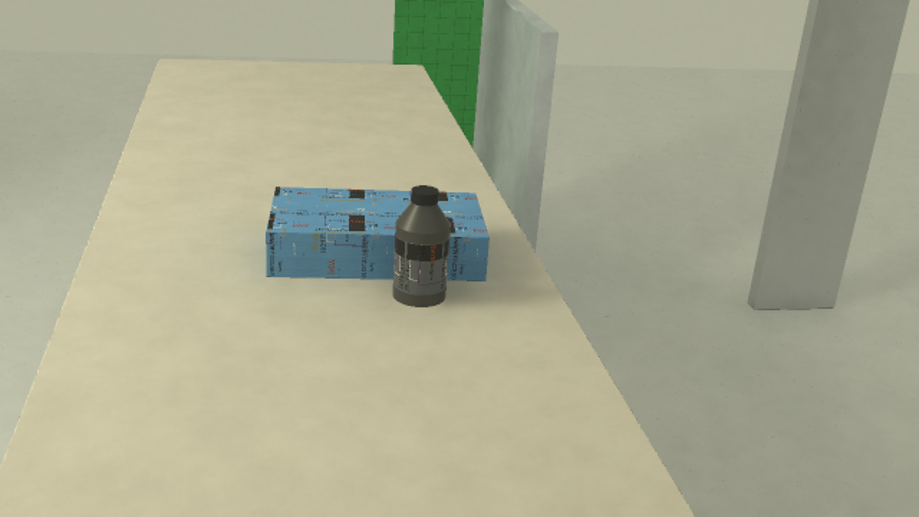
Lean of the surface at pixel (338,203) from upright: 90°
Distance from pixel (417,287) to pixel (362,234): 10 cm
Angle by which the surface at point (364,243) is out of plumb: 0°
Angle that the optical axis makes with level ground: 24°
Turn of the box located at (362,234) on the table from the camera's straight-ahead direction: 83°
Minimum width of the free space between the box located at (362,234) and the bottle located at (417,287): 1 cm
